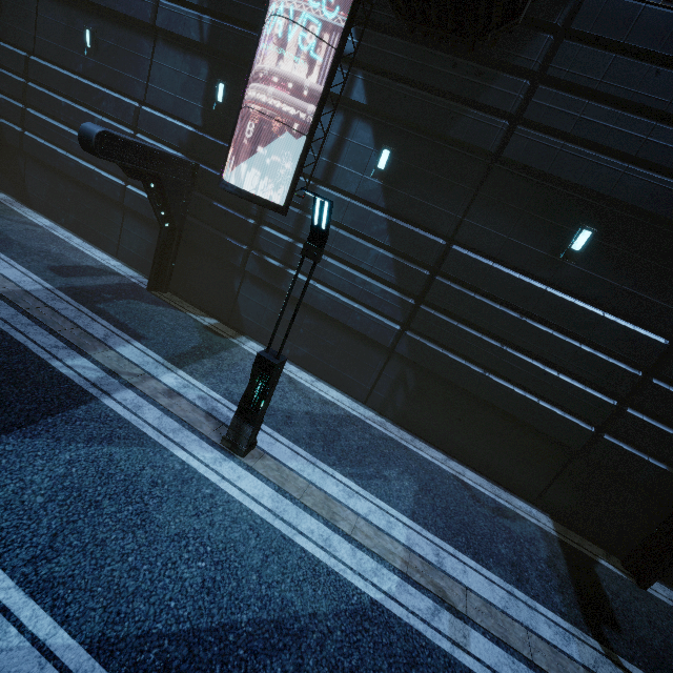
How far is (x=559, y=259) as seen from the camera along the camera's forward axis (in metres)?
8.87

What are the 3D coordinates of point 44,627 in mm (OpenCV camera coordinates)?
(-3459, 3446, 3988)

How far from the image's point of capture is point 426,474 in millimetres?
9625

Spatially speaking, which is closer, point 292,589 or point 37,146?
point 292,589

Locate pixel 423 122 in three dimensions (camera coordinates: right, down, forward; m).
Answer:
(2.35, -5.79, 9.10)

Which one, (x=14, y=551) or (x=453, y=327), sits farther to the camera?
(x=453, y=327)

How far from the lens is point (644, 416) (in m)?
8.81

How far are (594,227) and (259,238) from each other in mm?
9656

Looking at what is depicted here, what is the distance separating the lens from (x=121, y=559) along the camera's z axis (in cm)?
488

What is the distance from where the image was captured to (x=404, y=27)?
8805 millimetres

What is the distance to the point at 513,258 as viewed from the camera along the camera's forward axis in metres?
9.23

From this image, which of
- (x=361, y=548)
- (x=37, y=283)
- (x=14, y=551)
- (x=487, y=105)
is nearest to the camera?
(x=14, y=551)

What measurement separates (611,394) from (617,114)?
6900mm

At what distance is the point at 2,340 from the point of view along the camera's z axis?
302 inches

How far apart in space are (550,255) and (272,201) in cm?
837

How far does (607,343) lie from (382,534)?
293 inches

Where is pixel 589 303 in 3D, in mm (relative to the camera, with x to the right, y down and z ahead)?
(6788, -889, 9031)

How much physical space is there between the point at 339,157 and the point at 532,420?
967 cm

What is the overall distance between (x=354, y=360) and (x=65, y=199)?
14.4 m

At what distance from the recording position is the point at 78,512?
5.20 m

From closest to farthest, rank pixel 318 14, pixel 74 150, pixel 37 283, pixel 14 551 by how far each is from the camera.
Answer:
pixel 14 551
pixel 318 14
pixel 37 283
pixel 74 150

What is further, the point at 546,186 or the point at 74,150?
the point at 74,150

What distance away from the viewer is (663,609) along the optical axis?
28.3 ft
